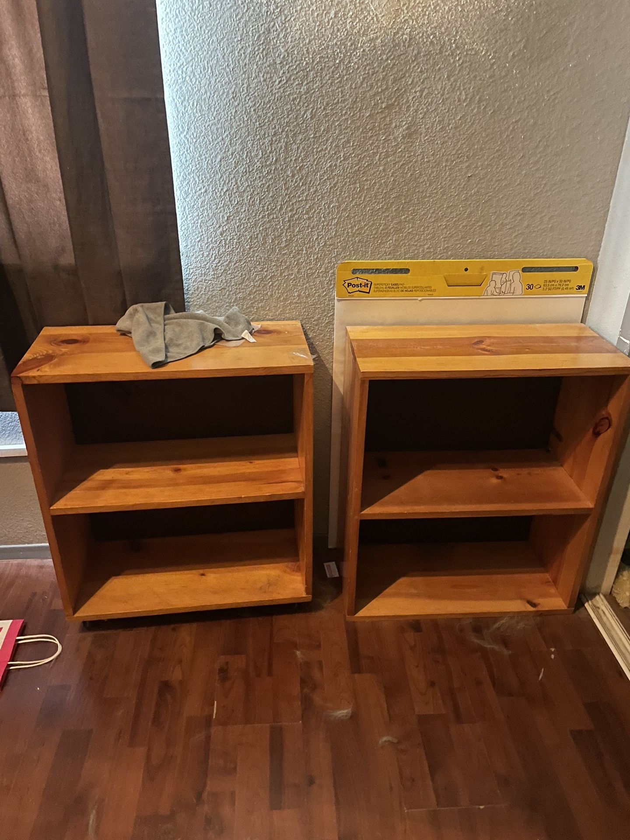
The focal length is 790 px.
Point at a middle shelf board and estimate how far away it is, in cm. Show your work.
Location: (179, 474)
Edge pixels: (58, 486), (297, 463)
Span in the image = √((297 - 58)² + (486 - 463)²) = 240 px
Physical span ≈ 56.1 cm
Depth = focal length × physical span / span in the image = 790 × 56.1 / 240 = 184.7 cm
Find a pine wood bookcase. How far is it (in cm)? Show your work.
Location: (170, 470)
Edge pixels: (14, 391), (312, 540)
Span in the image = √((312 - 14)² + (540 - 391)²) = 333 px
Physical span ≈ 80.4 cm
Depth = focal length × physical span / span in the image = 790 × 80.4 / 333 = 190.7 cm
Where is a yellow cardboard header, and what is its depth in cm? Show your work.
Location: (460, 279)
Edge pixels: (337, 279), (591, 274)
Span in the image = √((591 - 337)² + (279 - 274)²) = 254 px
Physical span ≈ 59.0 cm
Depth = focal length × physical span / span in the image = 790 × 59.0 / 254 = 183.5 cm
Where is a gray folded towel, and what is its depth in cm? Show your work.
Location: (178, 331)
Edge pixels: (119, 331), (255, 327)
Span in the image = √((255 - 119)² + (331 - 327)²) = 136 px
Physical span ≈ 29.5 cm
Depth = focal length × physical span / span in the image = 790 × 29.5 / 136 = 171.4 cm
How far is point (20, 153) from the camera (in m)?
1.611
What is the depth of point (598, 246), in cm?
184.2
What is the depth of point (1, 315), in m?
1.745
